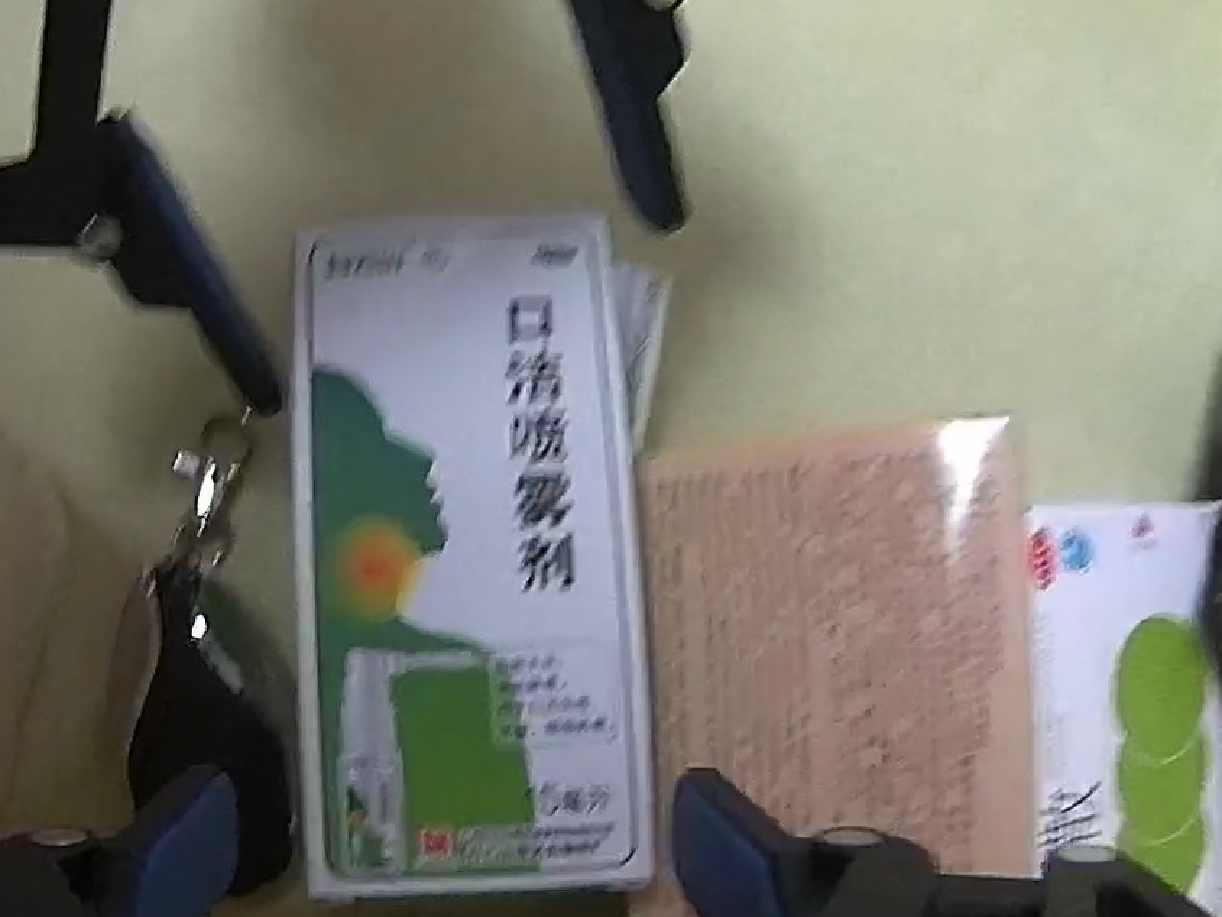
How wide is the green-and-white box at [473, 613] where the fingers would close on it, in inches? 2.3 inches
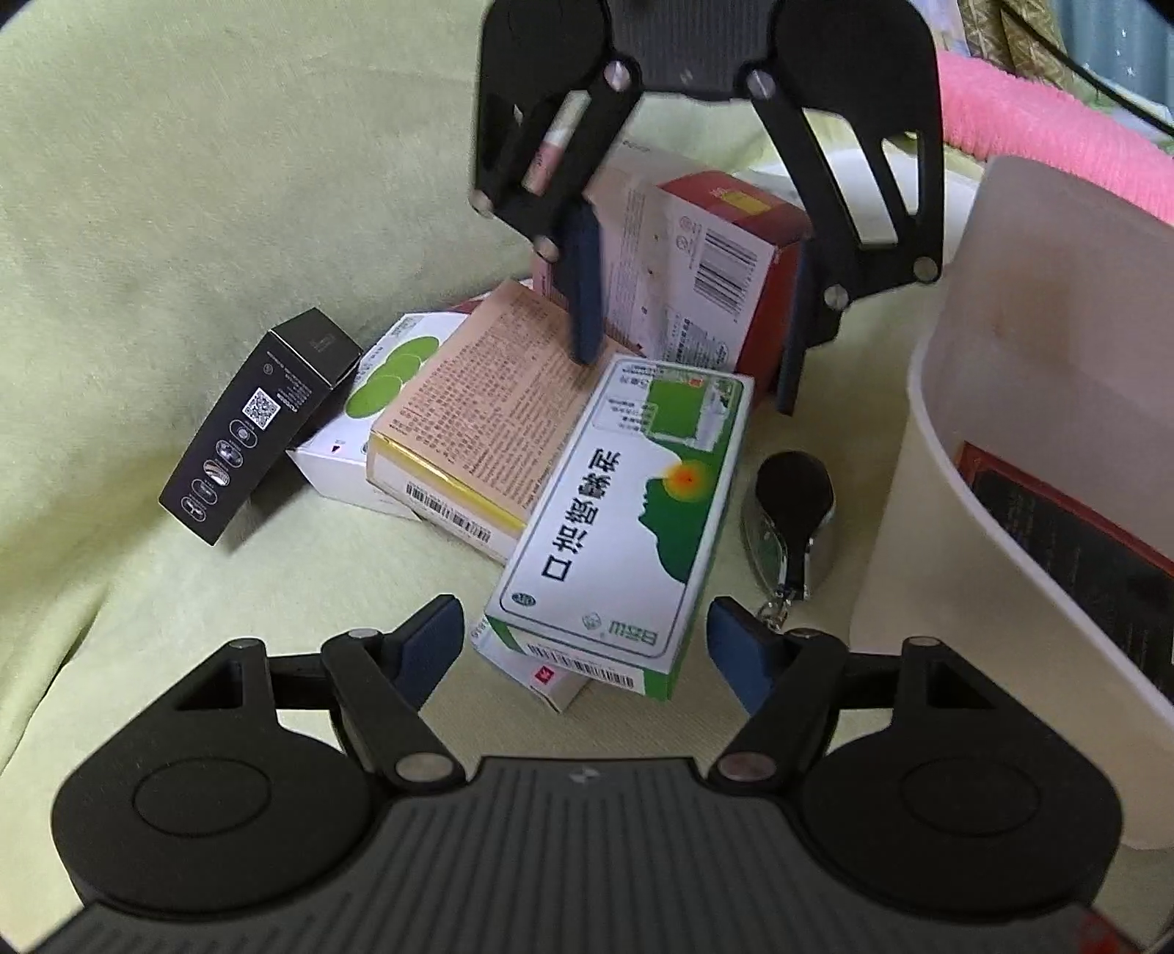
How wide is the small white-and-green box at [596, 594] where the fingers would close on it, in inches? 2.1 inches
